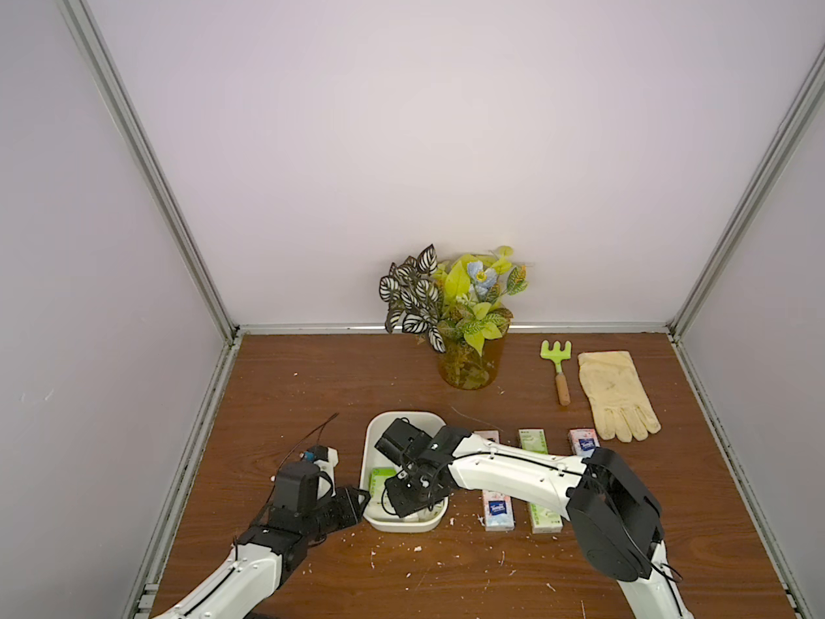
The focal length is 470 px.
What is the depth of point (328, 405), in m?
1.095
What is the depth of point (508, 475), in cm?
59.1
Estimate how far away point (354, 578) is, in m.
0.845
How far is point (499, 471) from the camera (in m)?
0.593
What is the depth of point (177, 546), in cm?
89.9
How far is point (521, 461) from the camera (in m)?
0.583
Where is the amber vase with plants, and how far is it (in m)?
(459, 301), 0.983 m
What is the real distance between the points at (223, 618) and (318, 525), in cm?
24.0
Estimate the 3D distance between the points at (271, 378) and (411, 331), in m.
0.411
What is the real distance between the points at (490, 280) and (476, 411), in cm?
30.3
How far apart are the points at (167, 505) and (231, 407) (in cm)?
24.0
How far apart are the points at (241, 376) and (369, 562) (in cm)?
55.9
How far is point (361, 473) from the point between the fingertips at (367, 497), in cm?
4.7
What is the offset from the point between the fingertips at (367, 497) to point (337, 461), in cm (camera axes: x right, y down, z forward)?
-4.9, -7.6, -4.6
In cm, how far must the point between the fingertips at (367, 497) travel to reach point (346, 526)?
10.4
